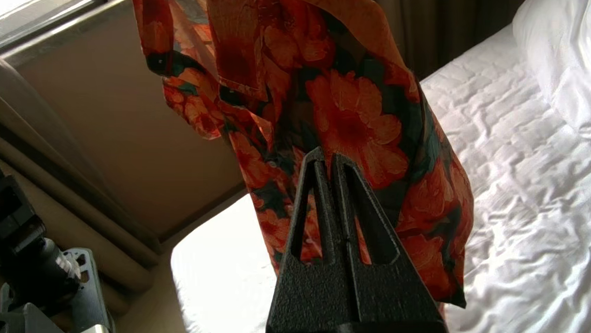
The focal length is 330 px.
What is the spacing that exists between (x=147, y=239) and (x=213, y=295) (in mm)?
1021

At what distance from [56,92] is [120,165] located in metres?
0.38

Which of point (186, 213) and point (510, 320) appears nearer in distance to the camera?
point (510, 320)

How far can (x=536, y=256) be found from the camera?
25.76 inches

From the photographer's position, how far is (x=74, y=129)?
4.322ft

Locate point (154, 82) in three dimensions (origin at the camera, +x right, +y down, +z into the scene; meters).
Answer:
(-0.596, -0.353, 1.421)

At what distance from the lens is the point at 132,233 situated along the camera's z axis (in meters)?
1.61

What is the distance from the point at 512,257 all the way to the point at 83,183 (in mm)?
1467

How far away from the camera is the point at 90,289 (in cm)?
60.8

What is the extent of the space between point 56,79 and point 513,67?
5.171ft

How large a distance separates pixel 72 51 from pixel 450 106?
4.318 ft

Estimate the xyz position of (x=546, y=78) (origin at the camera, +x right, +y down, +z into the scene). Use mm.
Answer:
(714, -251, 923)

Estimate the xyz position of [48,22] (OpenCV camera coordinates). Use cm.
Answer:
(-86.1, -50.1, 117.8)

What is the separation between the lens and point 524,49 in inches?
40.96

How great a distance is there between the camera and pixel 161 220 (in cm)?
175.0

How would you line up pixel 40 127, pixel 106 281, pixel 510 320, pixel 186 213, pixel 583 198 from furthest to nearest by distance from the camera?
pixel 186 213 > pixel 106 281 > pixel 40 127 > pixel 583 198 > pixel 510 320

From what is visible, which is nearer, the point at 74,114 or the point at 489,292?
the point at 489,292

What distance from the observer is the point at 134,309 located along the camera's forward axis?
5.212ft

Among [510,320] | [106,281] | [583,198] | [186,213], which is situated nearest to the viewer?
[510,320]

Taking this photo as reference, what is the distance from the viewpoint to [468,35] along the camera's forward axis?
6.488ft

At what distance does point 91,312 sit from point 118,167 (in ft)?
3.42

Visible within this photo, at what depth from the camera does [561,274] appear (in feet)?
2.02

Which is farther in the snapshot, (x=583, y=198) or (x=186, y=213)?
(x=186, y=213)
